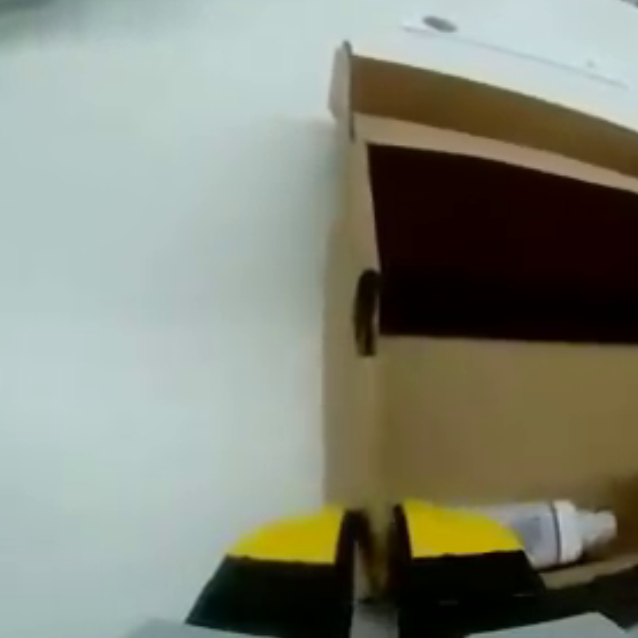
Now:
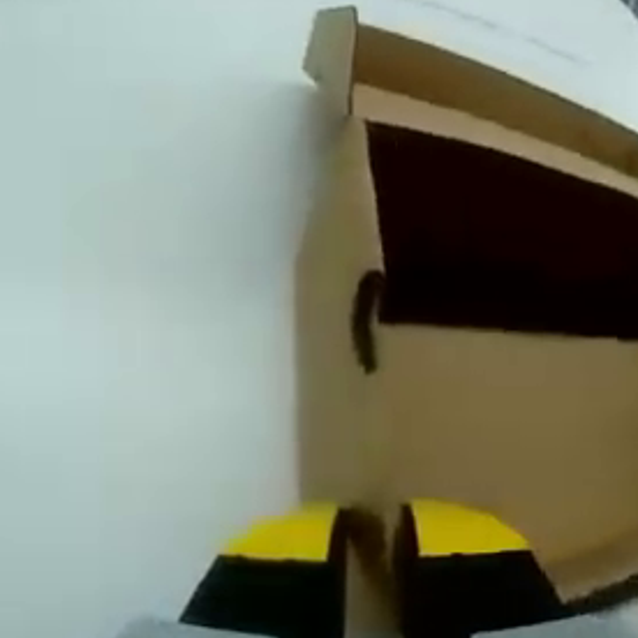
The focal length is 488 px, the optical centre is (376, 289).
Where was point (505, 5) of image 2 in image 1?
[535, 35]
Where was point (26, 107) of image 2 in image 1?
[79, 156]
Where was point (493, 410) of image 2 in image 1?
[526, 422]
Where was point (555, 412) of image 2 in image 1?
[590, 424]
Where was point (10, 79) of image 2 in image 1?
[63, 131]
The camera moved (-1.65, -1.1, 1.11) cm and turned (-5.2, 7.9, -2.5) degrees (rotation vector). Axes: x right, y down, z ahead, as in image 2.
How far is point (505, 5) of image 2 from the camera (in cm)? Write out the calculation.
In image 1: (535, 35)
Lens distortion: too large to triangulate
Depth ≈ 54.1 cm
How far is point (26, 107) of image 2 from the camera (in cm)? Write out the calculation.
In image 1: (79, 156)
Lens distortion: too large to triangulate
Depth ≈ 21.5 cm
